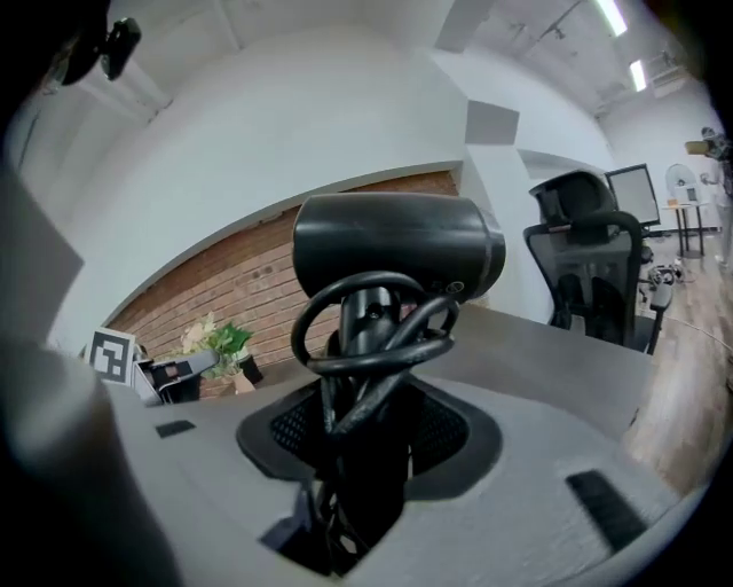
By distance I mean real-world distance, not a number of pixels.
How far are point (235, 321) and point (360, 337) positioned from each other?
97.4 cm

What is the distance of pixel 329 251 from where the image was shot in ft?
0.296

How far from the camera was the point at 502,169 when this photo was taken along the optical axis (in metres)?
0.641

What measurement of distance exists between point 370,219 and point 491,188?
91.2 centimetres

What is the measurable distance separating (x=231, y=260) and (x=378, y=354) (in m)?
0.973

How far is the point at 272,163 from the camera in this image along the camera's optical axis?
593 mm

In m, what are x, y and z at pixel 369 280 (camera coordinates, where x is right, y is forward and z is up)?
(0.000, 0.082, 0.003)

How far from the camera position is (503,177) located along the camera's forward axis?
0.644 metres

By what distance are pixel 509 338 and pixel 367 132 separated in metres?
0.956

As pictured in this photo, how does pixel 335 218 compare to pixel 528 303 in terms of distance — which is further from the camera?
pixel 528 303

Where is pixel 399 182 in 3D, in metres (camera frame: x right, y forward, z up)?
(0.155, 0.791, 0.527)

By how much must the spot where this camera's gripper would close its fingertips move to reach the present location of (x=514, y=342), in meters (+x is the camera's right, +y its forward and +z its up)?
(0.394, 0.259, -0.093)

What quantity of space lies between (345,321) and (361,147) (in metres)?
0.824

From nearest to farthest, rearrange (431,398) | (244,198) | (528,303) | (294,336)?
1. (431,398)
2. (294,336)
3. (244,198)
4. (528,303)

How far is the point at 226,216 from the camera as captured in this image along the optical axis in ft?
1.934

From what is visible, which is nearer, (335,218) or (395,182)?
(335,218)

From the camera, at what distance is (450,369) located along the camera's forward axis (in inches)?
15.01

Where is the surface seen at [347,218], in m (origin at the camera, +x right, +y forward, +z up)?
(-0.011, 0.090, 0.038)

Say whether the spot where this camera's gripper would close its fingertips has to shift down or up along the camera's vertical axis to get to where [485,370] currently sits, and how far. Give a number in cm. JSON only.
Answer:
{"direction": "down", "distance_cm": 13.8}

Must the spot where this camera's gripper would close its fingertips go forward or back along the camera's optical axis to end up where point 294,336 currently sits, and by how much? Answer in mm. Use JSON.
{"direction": "back", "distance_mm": 19}

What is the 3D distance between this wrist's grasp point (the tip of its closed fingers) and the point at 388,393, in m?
0.037

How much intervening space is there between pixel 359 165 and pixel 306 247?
730 mm

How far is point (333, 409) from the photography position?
0.076m

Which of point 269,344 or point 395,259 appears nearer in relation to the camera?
point 395,259

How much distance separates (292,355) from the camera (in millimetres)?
796

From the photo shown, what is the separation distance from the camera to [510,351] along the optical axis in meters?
0.344

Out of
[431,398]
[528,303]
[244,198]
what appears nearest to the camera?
[431,398]
